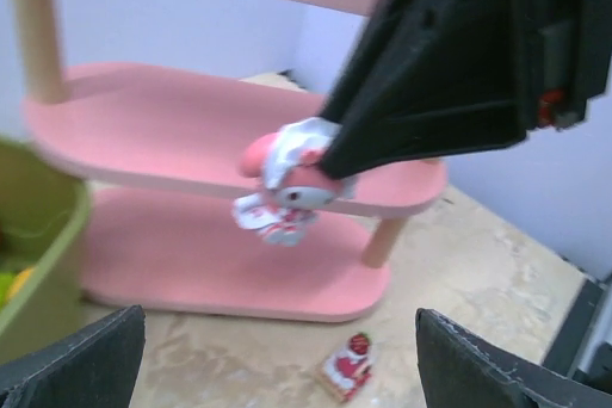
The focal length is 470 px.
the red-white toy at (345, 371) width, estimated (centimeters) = 4.3
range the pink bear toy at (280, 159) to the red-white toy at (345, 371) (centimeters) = 31.9
